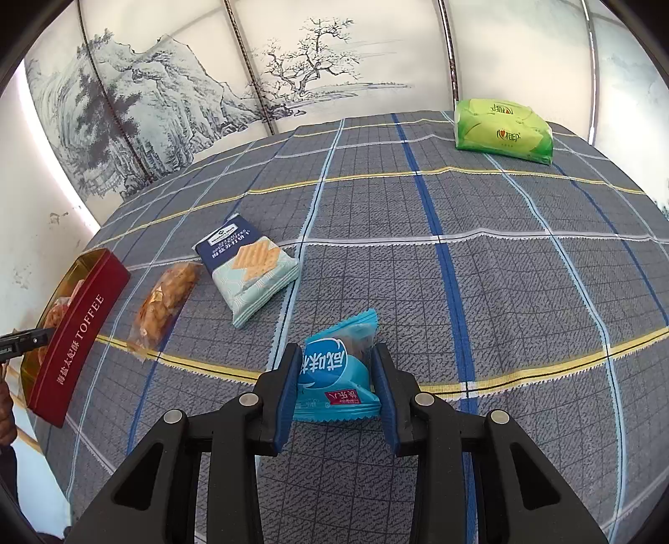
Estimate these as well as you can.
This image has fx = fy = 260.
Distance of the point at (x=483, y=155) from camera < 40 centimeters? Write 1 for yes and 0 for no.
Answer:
1
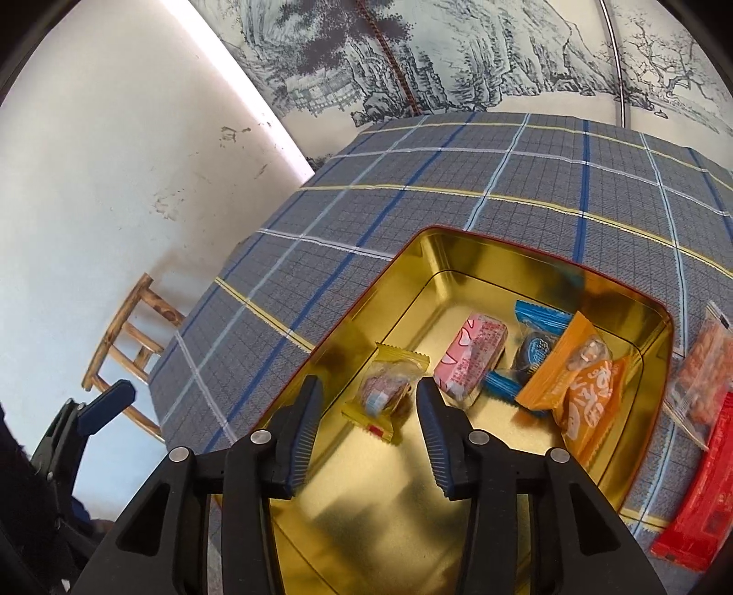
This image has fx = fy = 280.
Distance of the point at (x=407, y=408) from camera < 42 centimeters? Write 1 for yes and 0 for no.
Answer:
1
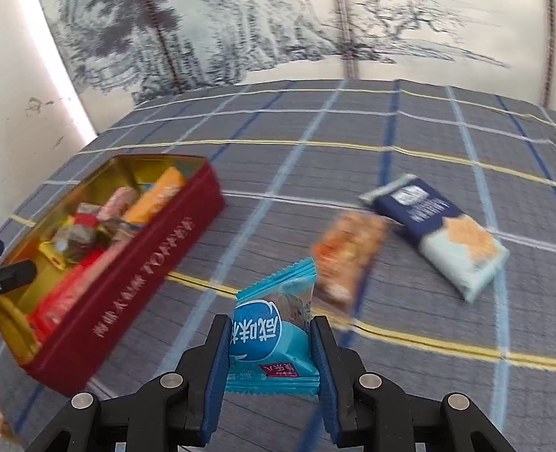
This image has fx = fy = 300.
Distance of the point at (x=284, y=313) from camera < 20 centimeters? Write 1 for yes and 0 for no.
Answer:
1
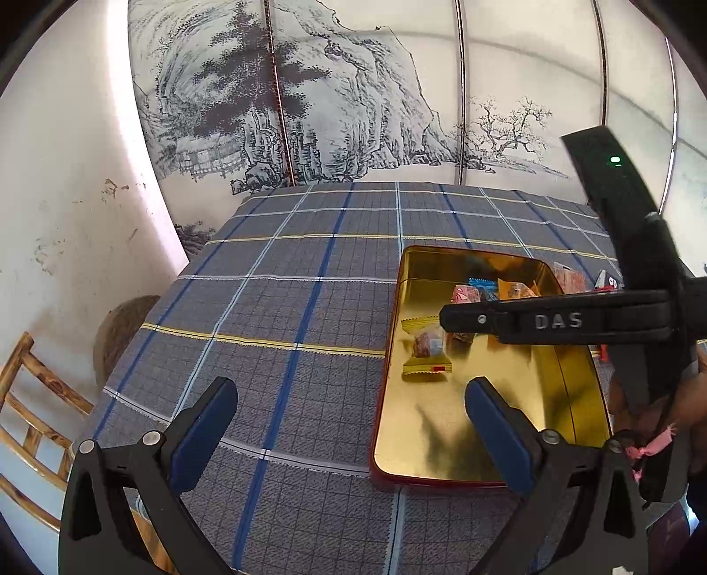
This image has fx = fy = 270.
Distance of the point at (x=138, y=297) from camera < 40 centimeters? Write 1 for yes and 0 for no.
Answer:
0
